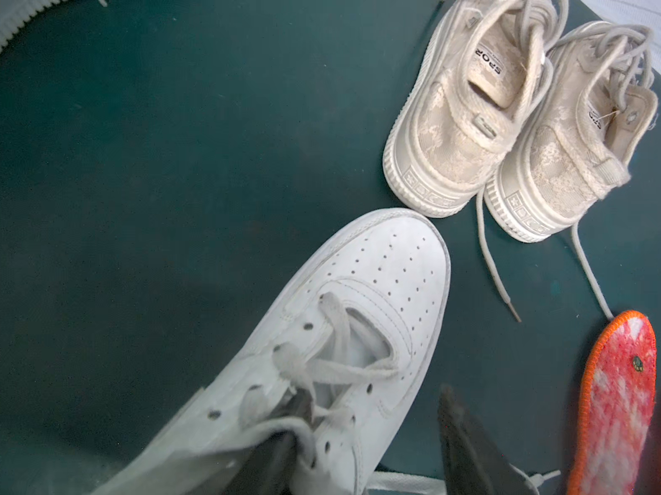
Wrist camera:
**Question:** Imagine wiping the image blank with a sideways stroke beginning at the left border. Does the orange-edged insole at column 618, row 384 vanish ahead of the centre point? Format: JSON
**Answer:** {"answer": "no"}

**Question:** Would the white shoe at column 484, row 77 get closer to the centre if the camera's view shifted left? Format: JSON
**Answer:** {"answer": "no"}

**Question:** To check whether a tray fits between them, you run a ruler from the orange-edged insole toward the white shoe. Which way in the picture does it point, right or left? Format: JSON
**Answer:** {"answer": "left"}

